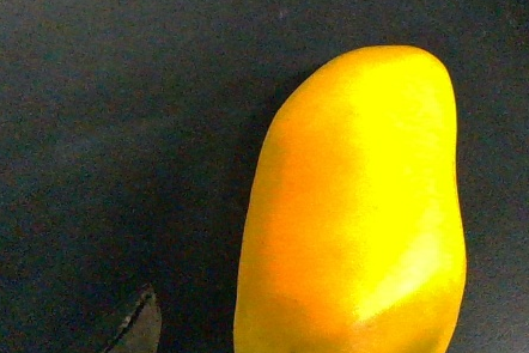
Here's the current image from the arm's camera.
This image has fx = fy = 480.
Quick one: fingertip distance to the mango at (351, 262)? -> 0.4 in
